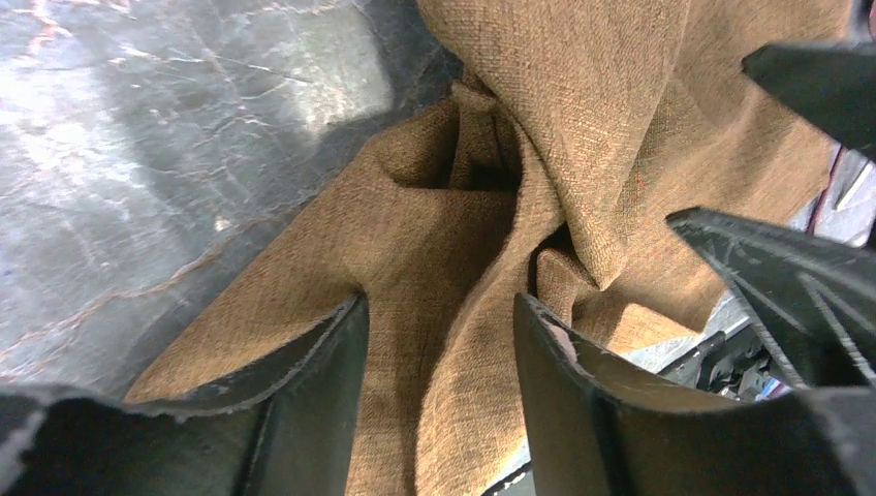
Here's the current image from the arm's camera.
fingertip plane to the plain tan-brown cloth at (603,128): 1.1 in
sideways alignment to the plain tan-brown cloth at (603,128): right by 1.9 in
